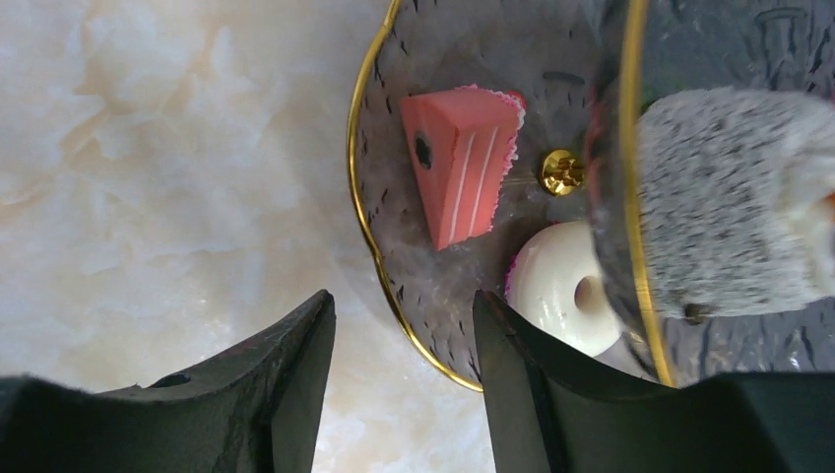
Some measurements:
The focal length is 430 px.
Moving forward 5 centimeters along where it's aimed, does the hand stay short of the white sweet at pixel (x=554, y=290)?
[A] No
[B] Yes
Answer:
[A]
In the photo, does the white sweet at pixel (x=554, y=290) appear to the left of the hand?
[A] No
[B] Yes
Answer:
[A]
